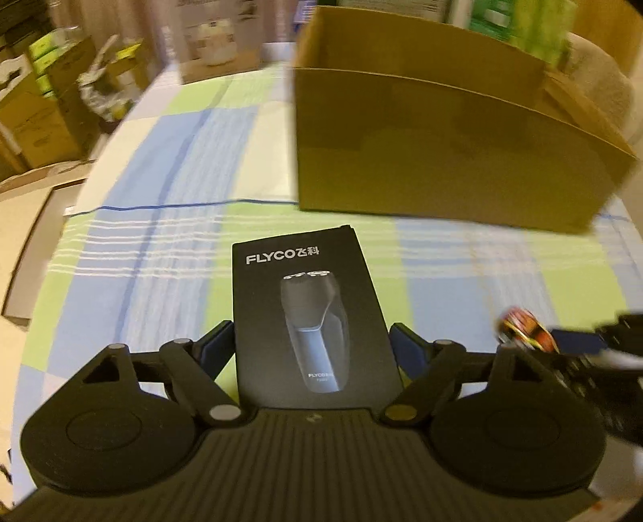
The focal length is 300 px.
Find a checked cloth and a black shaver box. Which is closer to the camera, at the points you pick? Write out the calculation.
Checked cloth: at (161, 249), depth: about 22.7 cm
Black shaver box: at (310, 317), depth: about 13.3 cm
Compare the depths: 13.3 < 22.7
Closer to the camera: black shaver box
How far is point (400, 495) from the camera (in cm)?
3.7
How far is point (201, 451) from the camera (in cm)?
4.6
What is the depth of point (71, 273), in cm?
20.9
